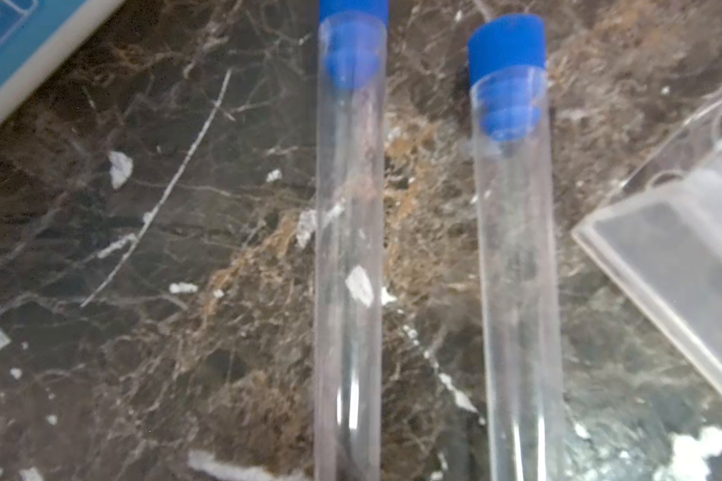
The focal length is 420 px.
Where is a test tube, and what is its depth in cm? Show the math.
Pixel: (353, 29)
Endpoints: (314, 308), (381, 309)
Size in pixels = √((381 - 314)² + (309 - 308)²) = 67 px
Actual size ≈ 1.5 cm
Depth = focal length · actual size / size in pixels = 420 · 1.5 / 67 = 9.4 cm
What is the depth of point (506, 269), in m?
0.09
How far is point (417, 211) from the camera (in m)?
0.10
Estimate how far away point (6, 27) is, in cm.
8.3
